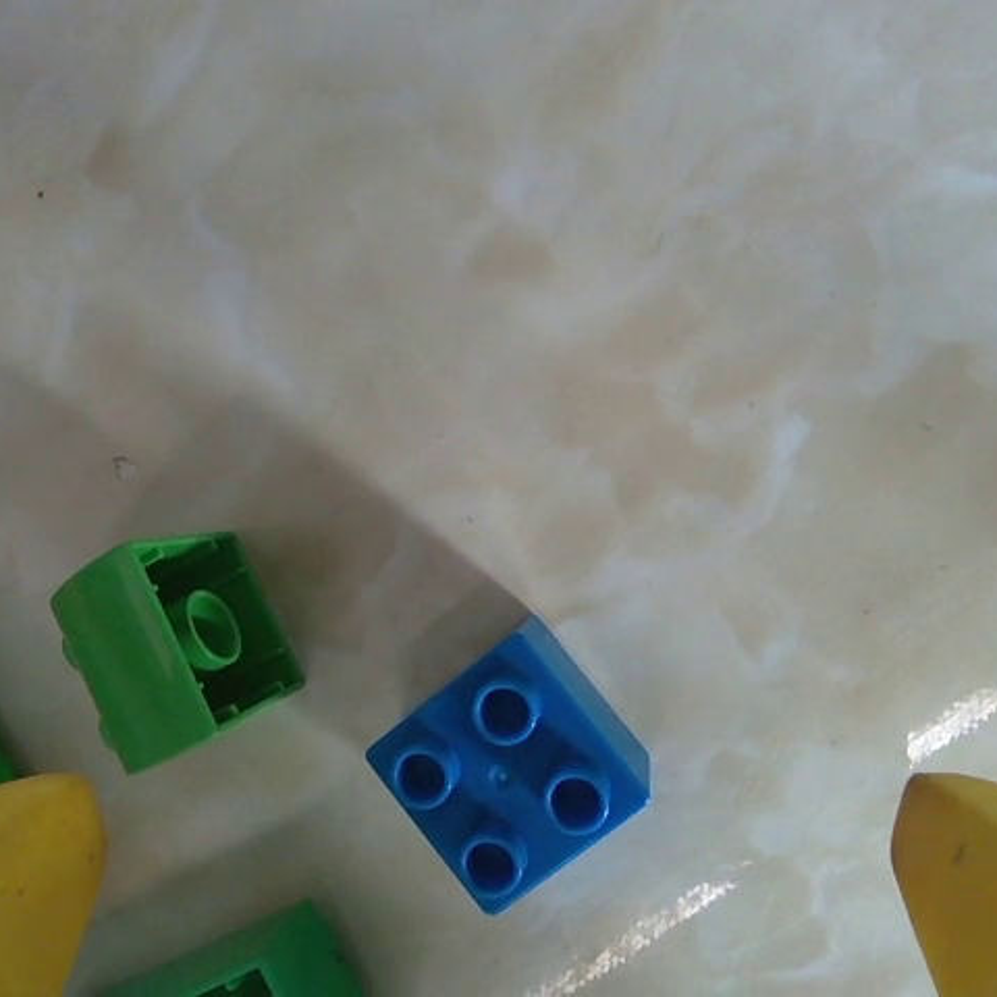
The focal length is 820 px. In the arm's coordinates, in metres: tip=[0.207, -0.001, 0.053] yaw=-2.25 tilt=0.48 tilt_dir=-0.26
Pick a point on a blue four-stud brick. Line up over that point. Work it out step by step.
Blue four-stud brick: at (509, 765)
Going straight down, the gripper lands at: (535, 749)
Gap right in the picture ≈ -0.005 m
Gap up in the picture ≈ -0.002 m
Picture right, in the arm's axes = (cos(yaw), sin(yaw)) = (cos(-2.25), sin(-2.25)) = (-0.628, -0.778)
Picture up, in the arm's axes = (-sin(yaw), cos(yaw)) = (0.778, -0.628)
Move = gap right · picture right + gap up · picture up = -0.005 · (-0.628, -0.778) + (-0.002) · (0.778, -0.628) = (0.002, 0.005) m
Target = tip + move = (0.207, -0.001) + (0.002, 0.005) = (0.209, 0.004) m
Distance to move = √(0.002² + 0.005²) = 0.005 m
Lined up to begin with (within 0.02 m)? 0.005 < 0.02, so yes
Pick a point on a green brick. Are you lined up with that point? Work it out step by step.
Green brick: at (177, 647)
Going straight down, the gripper lands at: (535, 749)
Gap right in the picture ≈ -0.051 m
Gap up in the picture ≈ 0.015 m
Picture right, in the arm's axes = (cos(yaw), sin(yaw)) = (cos(-2.25), sin(-2.25)) = (-0.628, -0.778)
Picture up, in the arm's axes = (-sin(yaw), cos(yaw)) = (0.778, -0.628)
Move = gap right · picture right + gap up · picture up = -0.051 · (-0.628, -0.778) + 0.015 · (0.778, -0.628) = (0.044, 0.030) m
Target = tip + move = (0.207, -0.001) + (0.044, 0.030) = (0.251, 0.029) m
Distance to move = √(0.044² + 0.030²) = 0.053 m
Lined up (within 0.02 m)? 0.053 ≥ 0.02, so no
